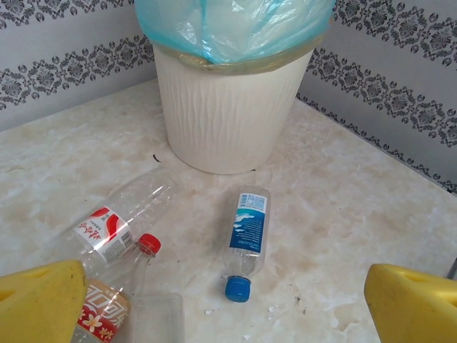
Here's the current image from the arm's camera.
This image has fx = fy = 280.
The approach depth from the fingertips to the bin near (228, 107) is about 32 cm.
